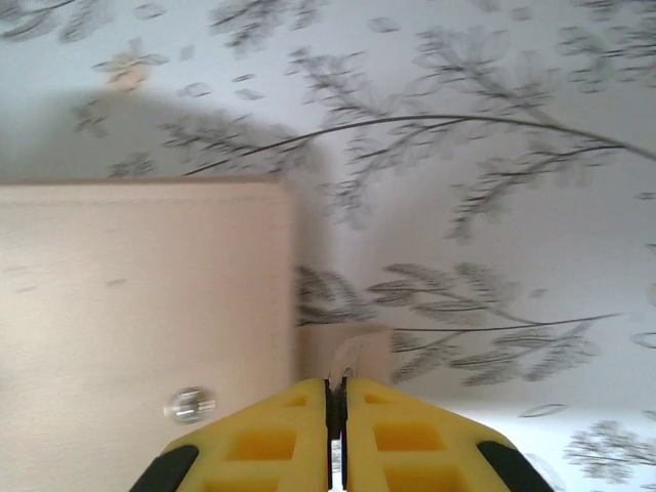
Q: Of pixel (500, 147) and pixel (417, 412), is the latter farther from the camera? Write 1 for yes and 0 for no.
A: 0
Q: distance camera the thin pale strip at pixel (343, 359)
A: 0.109 m
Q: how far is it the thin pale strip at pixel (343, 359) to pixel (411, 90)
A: 0.072 m
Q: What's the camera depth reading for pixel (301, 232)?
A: 0.108 m
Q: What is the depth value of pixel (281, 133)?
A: 0.105 m
